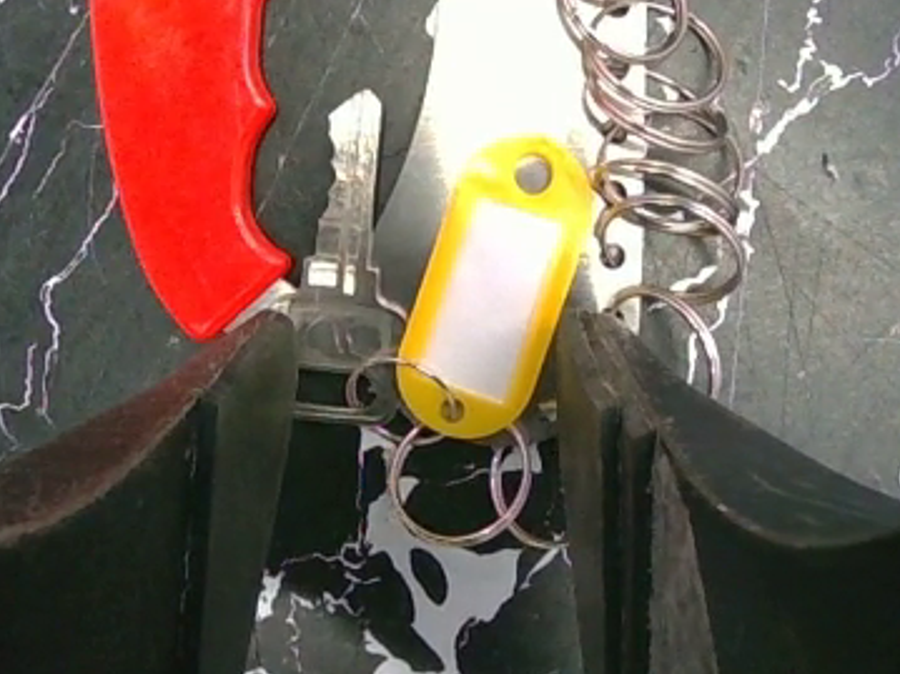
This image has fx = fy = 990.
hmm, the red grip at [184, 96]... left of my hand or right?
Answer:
Left
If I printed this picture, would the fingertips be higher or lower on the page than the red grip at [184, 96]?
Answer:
Lower
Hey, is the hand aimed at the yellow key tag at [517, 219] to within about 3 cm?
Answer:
Yes
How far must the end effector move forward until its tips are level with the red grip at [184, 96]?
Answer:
3.5 cm
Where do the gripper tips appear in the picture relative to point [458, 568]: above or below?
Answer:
Above
